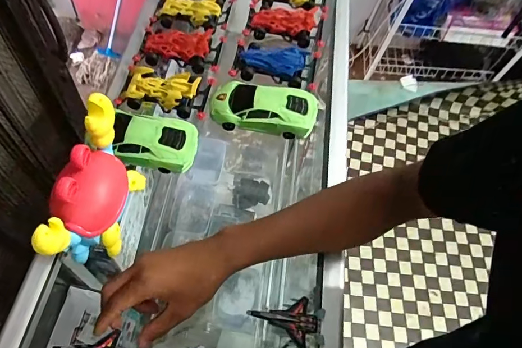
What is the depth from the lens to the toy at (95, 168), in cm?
42.8
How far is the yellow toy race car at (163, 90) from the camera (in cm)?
59.2
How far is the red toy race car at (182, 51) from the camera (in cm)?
63.8
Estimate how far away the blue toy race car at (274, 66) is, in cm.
63.9
